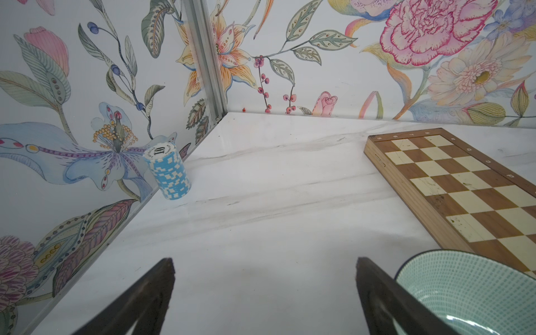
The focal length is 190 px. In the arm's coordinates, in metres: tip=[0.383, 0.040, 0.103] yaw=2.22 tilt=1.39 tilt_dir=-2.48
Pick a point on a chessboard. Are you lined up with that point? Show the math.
Chessboard: pixel (471, 201)
Where the gripper would land if lowered straight down: (273, 332)
Error right in the picture: about 0.212 m
Error up in the picture: about 0.085 m
Picture right, in the arm's axes = (cos(yaw), sin(yaw)) = (cos(2.22), sin(2.22)) = (-0.605, 0.797)
Picture up, in the arm's axes = (-sin(yaw), cos(yaw)) = (-0.797, -0.605)
Move = error right * picture right + error up * picture up = 0.212 * (-0.605, 0.797) + 0.085 * (-0.797, -0.605) = (-0.196, 0.118) m
Target = tip + move = (0.383, 0.040) + (-0.196, 0.118) = (0.187, 0.158) m
Length of the move = sqrt((-0.196)^2 + 0.118^2) = 0.229 m
Lined up (within 0.02 m)? 0.229 >= 0.02, so no
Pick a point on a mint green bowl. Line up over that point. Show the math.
Mint green bowl: pixel (479, 294)
Where the gripper would land if lowered straight down: (273, 332)
Error right in the picture: about 0.145 m
Error up in the picture: about 0.006 m
Picture right, in the arm's axes = (cos(yaw), sin(yaw)) = (cos(2.22), sin(2.22)) = (-0.605, 0.797)
Picture up, in the arm's axes = (-sin(yaw), cos(yaw)) = (-0.797, -0.605)
Move = error right * picture right + error up * picture up = 0.145 * (-0.605, 0.797) + 0.006 * (-0.797, -0.605) = (-0.093, 0.112) m
Target = tip + move = (0.383, 0.040) + (-0.093, 0.112) = (0.290, 0.152) m
Length of the move = sqrt((-0.093)^2 + 0.112^2) = 0.146 m
Lined up before moving (within 0.02 m)? 0.146 >= 0.02, so no
